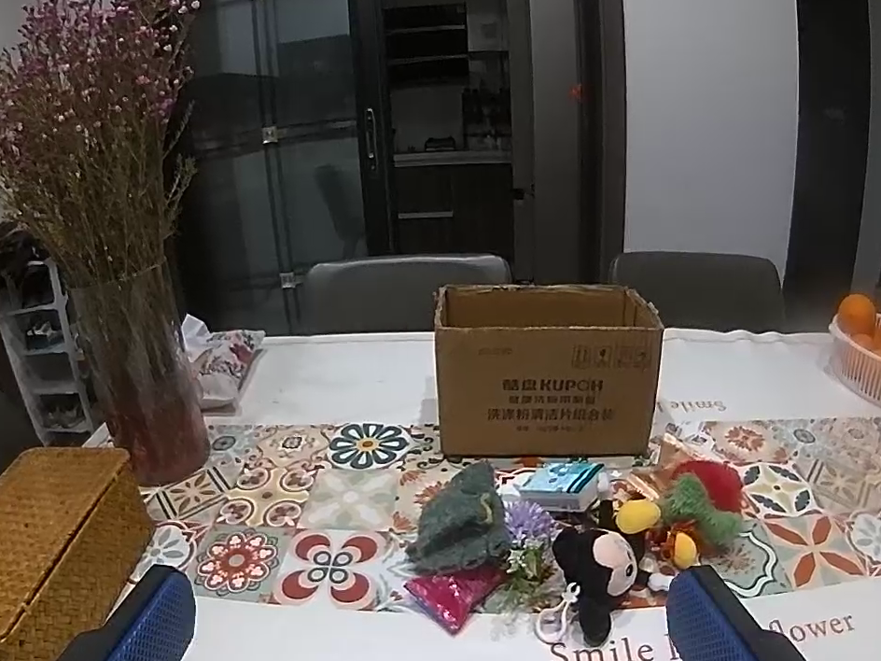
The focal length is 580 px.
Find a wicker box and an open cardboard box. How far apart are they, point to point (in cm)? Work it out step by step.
Wicker box: pixel (32, 567), depth ≈ 36.3 cm
Open cardboard box: pixel (547, 371), depth ≈ 56.6 cm
Offset across the image ≈ 46.3 cm
Depth offset = 56.6 − 36.3 = 20.3 cm
Straight-line distance = √(offset across the image² + depth offset²) = √(46.3² + 20.3²) = 50.6 cm
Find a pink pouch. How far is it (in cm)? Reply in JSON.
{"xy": [452, 595], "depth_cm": 43.6}
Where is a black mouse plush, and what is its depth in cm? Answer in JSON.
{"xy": [598, 571], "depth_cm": 40.5}
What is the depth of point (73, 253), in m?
0.47
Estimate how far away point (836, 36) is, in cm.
211.6
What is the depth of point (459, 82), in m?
3.42
